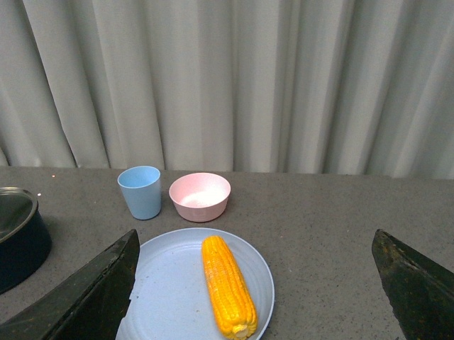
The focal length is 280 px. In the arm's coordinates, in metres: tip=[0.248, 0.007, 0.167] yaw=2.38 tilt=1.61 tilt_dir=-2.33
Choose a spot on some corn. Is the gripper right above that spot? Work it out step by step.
Corn: pixel (228, 287)
Where the gripper would land: below the picture
Gap right in the picture ~ -0.014 m
Gap up in the picture ~ 0.169 m
Picture right, in the arm's axes = (cos(yaw), sin(yaw)) = (cos(2.38), sin(2.38)) = (-0.724, 0.690)
Picture up, in the arm's axes = (-sin(yaw), cos(yaw)) = (-0.690, -0.724)
Move = gap right * picture right + gap up * picture up = -0.014 * (-0.724, 0.690) + 0.169 * (-0.690, -0.724) = (-0.106, -0.132) m
Target = tip + move = (0.248, 0.007) + (-0.106, -0.132) = (0.142, -0.125) m
Distance to move = sqrt((-0.106)**2 + (-0.132)**2) = 0.169 m
Lined up (within 0.02 m)? 0.169 >= 0.02, so no
